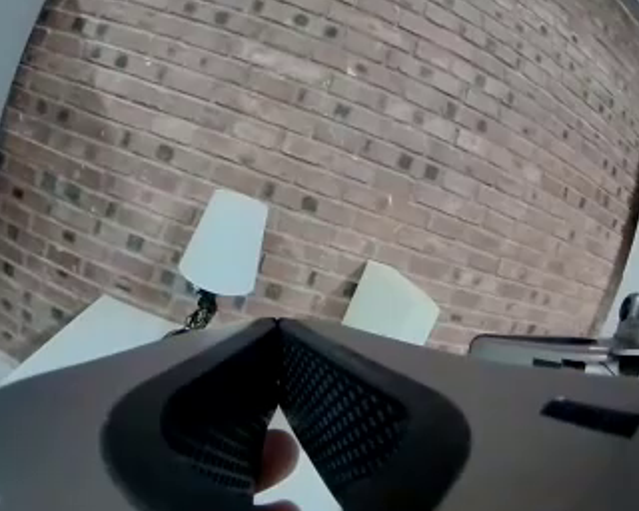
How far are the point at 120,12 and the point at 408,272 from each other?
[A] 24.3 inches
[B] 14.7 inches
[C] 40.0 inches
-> [C]
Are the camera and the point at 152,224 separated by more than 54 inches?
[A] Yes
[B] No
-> [B]
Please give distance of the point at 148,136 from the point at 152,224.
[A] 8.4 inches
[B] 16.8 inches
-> [A]
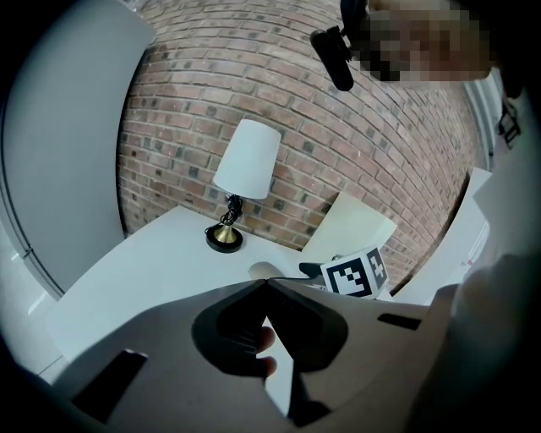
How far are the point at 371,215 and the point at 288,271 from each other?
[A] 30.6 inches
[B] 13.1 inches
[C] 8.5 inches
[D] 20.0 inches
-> [B]
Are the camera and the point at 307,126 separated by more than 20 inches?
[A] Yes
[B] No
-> [B]
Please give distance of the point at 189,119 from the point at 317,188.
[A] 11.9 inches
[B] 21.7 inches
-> [B]
